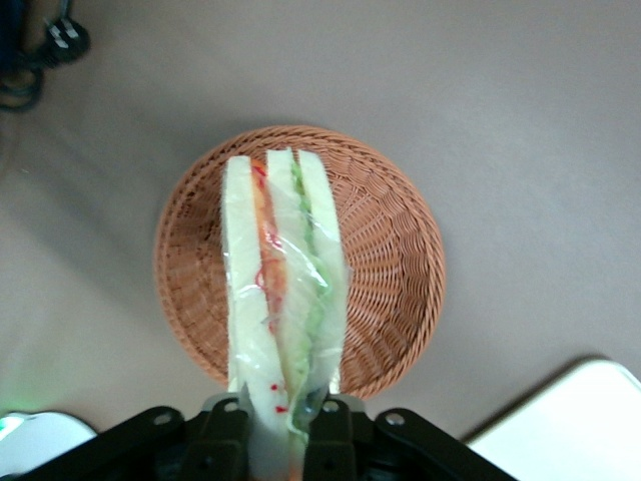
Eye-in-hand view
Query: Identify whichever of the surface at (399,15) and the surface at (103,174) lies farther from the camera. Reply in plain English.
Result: The surface at (103,174) is further away.
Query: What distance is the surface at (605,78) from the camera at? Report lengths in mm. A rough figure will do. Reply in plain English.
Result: I'd estimate 352 mm.
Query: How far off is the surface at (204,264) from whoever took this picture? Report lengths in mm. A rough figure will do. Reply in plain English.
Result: The camera is 437 mm from the surface at (204,264).
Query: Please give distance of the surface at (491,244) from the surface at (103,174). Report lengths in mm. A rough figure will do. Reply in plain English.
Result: About 436 mm.
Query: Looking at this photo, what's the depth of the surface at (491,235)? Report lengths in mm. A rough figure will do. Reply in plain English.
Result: Roughly 398 mm from the viewpoint.
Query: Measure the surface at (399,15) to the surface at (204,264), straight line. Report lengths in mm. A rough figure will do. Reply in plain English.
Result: About 322 mm apart.
